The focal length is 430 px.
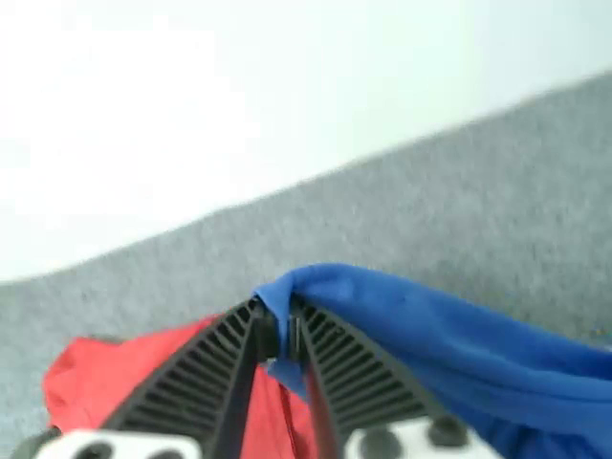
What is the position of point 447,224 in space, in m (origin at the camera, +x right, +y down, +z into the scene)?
(0.149, -0.007, 0.451)

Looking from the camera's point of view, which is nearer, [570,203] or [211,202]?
[570,203]

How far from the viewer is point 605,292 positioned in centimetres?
37.4

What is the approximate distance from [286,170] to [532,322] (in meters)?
0.31

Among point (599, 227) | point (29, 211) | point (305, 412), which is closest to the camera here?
point (305, 412)

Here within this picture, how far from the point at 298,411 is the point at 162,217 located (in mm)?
295

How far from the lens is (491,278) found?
1.332 ft

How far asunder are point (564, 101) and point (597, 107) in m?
0.03

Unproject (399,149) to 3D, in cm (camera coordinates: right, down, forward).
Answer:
(11.6, -9.9, 52.8)

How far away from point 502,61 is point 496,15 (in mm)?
58

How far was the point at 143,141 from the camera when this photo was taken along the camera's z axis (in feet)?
1.49

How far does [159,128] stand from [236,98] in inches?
3.41

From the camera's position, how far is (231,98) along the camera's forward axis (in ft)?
1.44

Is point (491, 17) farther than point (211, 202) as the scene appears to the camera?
No

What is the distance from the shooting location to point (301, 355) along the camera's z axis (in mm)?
115

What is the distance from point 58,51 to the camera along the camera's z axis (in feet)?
1.20

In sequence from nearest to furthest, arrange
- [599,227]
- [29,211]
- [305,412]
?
[305,412] → [599,227] → [29,211]

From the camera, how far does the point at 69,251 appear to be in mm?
544

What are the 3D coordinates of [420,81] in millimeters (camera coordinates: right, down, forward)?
(126, -161, 470)

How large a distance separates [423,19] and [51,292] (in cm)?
52.7

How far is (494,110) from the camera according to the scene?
0.52 meters

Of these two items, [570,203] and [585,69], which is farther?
[585,69]

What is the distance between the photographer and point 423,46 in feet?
1.44
